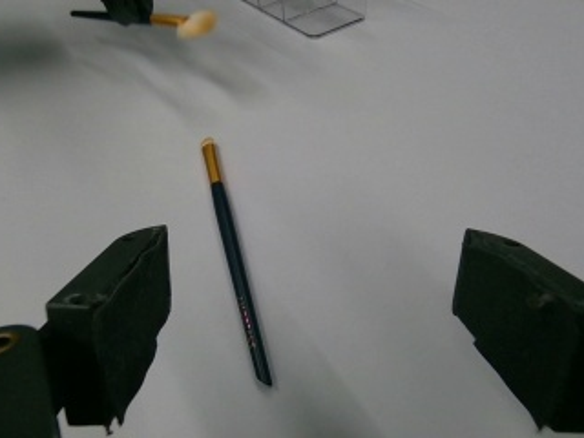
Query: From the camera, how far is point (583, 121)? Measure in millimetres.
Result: 235
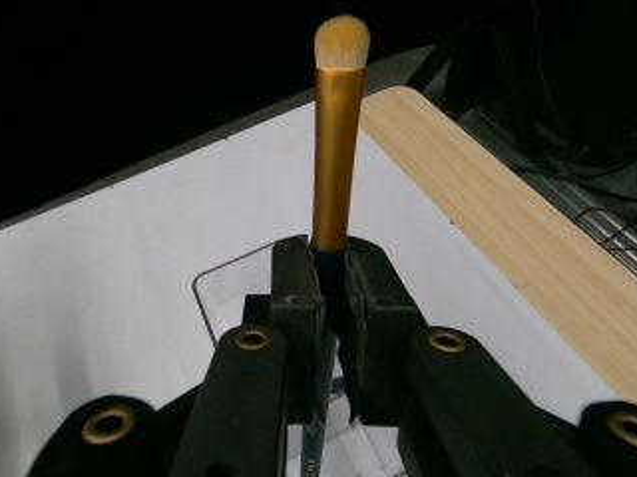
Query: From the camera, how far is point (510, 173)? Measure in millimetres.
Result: 426
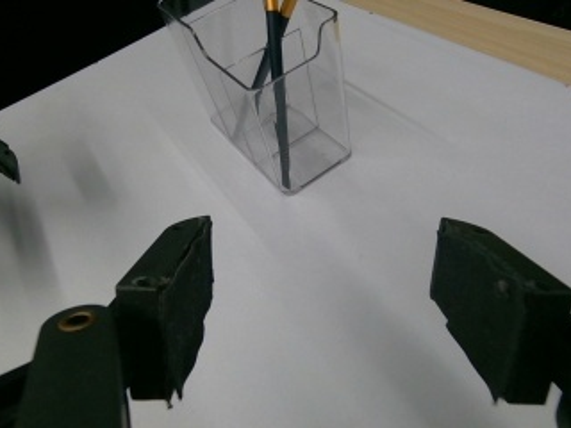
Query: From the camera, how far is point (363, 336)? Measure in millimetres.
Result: 198
